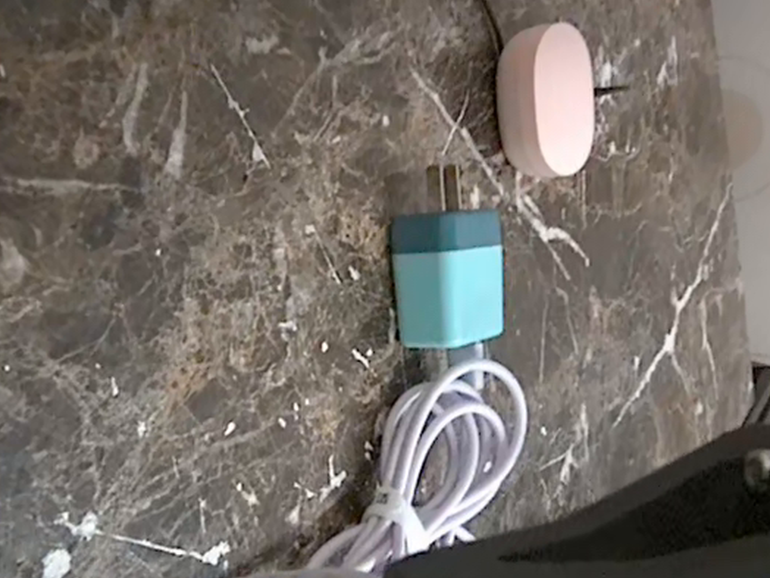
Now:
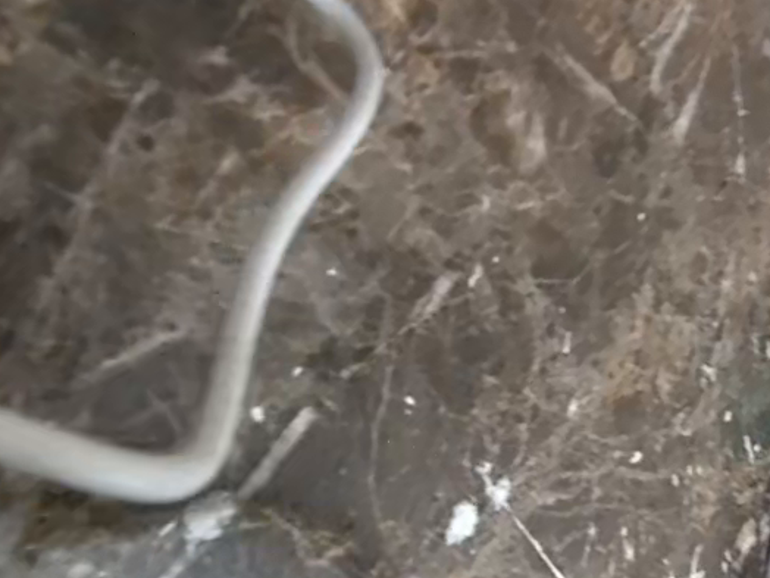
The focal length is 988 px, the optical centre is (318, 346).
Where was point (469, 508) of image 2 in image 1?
[59, 553]
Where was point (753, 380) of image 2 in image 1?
[343, 305]
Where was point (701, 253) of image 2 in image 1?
[240, 243]
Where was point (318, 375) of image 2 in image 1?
out of view
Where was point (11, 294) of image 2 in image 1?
out of view
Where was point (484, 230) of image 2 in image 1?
out of view
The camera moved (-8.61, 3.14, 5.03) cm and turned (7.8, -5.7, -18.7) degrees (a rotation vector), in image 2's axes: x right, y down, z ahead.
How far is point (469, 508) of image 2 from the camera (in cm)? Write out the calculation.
Match in image 1: (59, 553)
Lens distortion: small, but non-square pixels can throw off triangulation
Depth ≈ 19.0 cm
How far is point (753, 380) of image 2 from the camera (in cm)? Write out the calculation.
Match in image 1: (343, 305)
Lens distortion: small
Corrected for the turn = (343, 305) rotated by (-7.8, 5.7, 18.7) degrees = (431, 464)
Shift in x = 431 − 753 = -322 px
Pixels from centre = 431 − 318 = 113 px
Depth = (focal length × move right − pixels from centre × move ahead) ÷ shift = (988 × (-8.61) − 113 × 5.03) ÷ (-322) = (-8506.68 − 568.39) ÷ (-322) = -9075.07 ÷ (-322) = 28.2 cm
